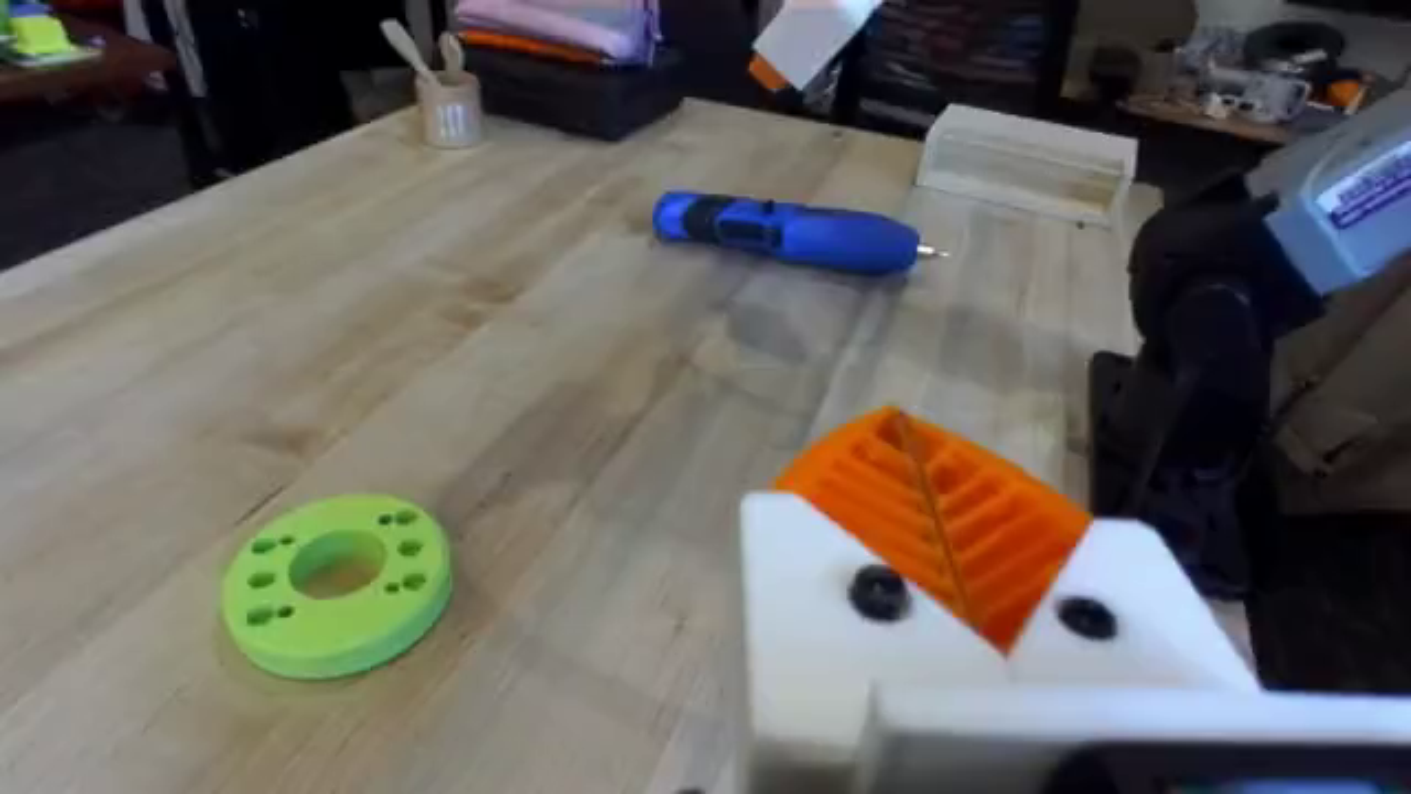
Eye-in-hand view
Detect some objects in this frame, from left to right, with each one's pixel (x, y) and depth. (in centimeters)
- green plastic disc: [340, 585], 34.4 cm
- wooden spoon: [395, 34], 73.1 cm
- wooden cup: [450, 106], 74.9 cm
- wooden spoon: [453, 51], 75.8 cm
- black storage box: [607, 104], 78.4 cm
- blue electric screwdriver: [845, 241], 59.7 cm
- white wooden box: [1065, 173], 74.3 cm

